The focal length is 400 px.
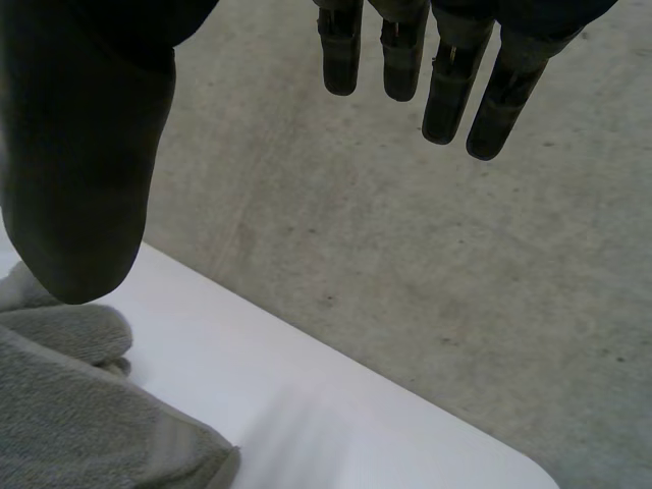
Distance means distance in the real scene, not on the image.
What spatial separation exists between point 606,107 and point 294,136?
45.7 centimetres

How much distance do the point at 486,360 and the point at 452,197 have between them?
26.6 centimetres

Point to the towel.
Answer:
(83, 409)

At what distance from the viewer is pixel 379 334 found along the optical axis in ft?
2.214

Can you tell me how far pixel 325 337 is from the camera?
69.7 cm

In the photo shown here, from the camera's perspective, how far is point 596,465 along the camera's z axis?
62.1cm

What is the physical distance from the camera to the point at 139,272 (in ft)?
2.094

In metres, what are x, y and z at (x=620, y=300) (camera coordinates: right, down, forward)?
(0.438, 0.087, 0.584)

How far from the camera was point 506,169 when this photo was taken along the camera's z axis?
0.597m

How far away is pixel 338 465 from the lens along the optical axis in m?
0.435

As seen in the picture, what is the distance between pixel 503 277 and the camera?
0.617 metres

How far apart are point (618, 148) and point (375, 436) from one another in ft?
1.703

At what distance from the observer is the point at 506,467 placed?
58.1 centimetres

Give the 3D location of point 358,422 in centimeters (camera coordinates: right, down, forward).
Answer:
(4.7, 23.8, 52.5)

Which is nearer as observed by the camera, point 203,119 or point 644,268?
point 644,268

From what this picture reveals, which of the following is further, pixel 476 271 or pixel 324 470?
pixel 476 271

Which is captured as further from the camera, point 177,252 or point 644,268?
point 177,252

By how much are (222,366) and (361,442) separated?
19.6 centimetres
